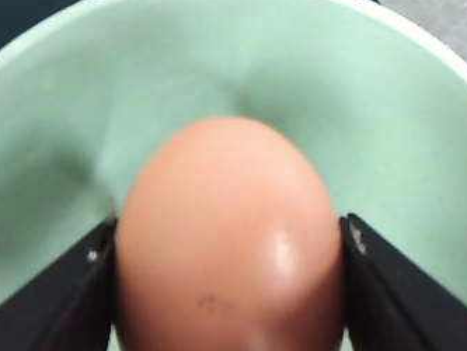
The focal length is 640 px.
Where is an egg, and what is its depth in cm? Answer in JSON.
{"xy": [232, 312], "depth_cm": 9.4}
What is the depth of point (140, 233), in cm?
10.4
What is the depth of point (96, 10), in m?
0.127
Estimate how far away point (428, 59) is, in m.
0.135
